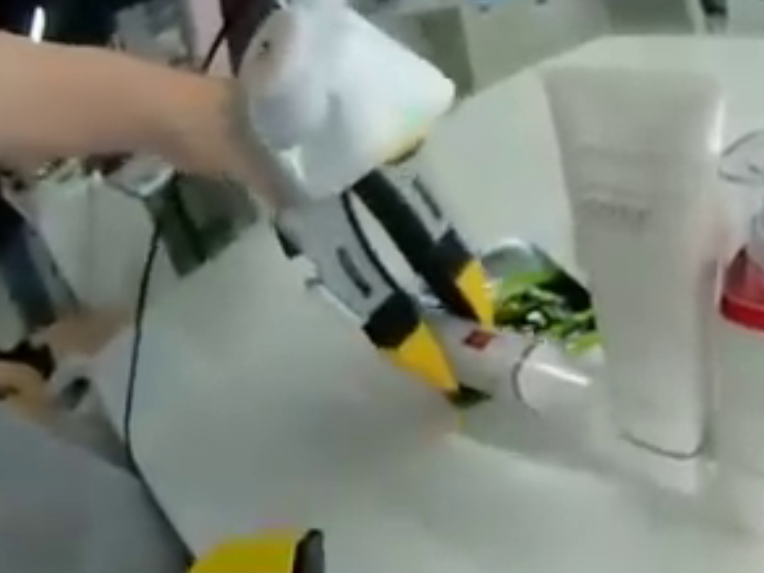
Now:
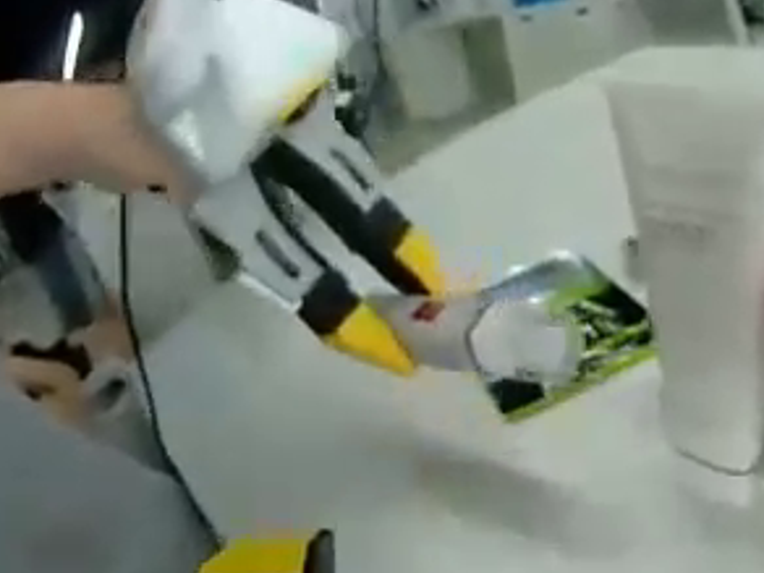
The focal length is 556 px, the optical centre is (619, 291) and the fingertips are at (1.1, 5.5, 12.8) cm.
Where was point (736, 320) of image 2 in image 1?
[675, 303]
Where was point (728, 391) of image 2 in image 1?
[669, 374]
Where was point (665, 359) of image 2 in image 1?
[608, 344]
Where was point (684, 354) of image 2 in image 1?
[625, 338]
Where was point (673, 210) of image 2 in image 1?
[612, 192]
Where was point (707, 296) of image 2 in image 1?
[646, 279]
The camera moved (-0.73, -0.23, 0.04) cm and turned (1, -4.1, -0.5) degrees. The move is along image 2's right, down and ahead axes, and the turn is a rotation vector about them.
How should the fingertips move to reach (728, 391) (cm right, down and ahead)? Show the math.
Same point in image 1: (669, 374)
Lens distortion: too large to triangulate
Depth by eye: about 20.0 cm
Right of the camera = (x - centre x) * depth / focal length = (728 - 619) * 20.0 / 556 = 3.9 cm
Down from the camera = (y - centre y) * depth / focal length = (391 - 291) * 20.0 / 556 = 3.6 cm
Offset = (right, down, depth) - fingertips = (3.9, 3.6, 20.0) - (1.1, 5.5, 12.8) = (2.8, -1.9, 7.2) cm
Between the fingers? no
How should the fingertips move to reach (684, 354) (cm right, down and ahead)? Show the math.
Same point in image 1: (625, 338)
Lens distortion: small
With the camera's turn undone = (625, 338) rotated by (-1, 4.1, 0.5) degrees = (664, 348)
Disparity in x = 664 - 684 = -20 px
Pixels from centre = 664 - 619 = 45 px
Depth = (focal length * move right - pixels from centre * move ahead) / disparity = (556 * (-0.73) - 45 * 0.04) / (-20) = (-405.88 - 1.8) / (-20) = -407.68 / (-20) = 20.4 cm
Right of the camera = (x - centre x) * depth / focal length = (684 - 619) * 20.4 / 556 = 2.4 cm
Down from the camera = (y - centre y) * depth / focal length = (354 - 291) * 20.4 / 556 = 2.3 cm
Offset = (right, down, depth) - fingertips = (2.4, 2.3, 20.4) - (1.1, 5.5, 12.8) = (1.3, -3.2, 7.6) cm
Between the fingers? no
